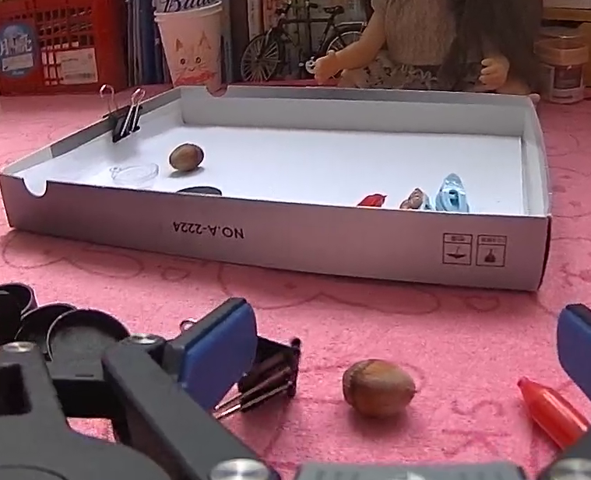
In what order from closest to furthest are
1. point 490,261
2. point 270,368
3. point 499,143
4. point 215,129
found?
point 270,368, point 490,261, point 499,143, point 215,129

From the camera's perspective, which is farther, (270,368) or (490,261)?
(490,261)

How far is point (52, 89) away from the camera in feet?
2.429

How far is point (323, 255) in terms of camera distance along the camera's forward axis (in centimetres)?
26.0

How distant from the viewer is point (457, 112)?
16.98 inches

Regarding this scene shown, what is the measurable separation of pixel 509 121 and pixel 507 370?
0.277 metres

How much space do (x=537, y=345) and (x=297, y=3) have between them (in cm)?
55.4

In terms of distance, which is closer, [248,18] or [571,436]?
[571,436]

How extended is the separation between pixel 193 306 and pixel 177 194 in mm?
55

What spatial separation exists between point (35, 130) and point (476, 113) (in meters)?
0.437

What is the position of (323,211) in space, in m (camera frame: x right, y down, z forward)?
(0.012, -0.012, 0.249)

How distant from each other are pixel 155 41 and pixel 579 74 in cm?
50.3

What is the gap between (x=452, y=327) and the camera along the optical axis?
0.223m

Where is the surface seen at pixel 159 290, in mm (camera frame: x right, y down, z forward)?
(-64, 24, 265)

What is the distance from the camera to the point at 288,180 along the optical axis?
37.7 centimetres

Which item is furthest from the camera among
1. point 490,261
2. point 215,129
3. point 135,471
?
point 215,129

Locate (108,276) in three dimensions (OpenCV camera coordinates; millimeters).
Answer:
(-93, 19, 277)

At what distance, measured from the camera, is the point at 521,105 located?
412 millimetres

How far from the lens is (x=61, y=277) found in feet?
0.919

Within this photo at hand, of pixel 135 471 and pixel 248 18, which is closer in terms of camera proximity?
pixel 135 471

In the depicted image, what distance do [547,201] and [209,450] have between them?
0.214 m

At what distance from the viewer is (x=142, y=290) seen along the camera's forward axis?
26.5 centimetres

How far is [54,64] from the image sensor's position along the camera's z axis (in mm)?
721
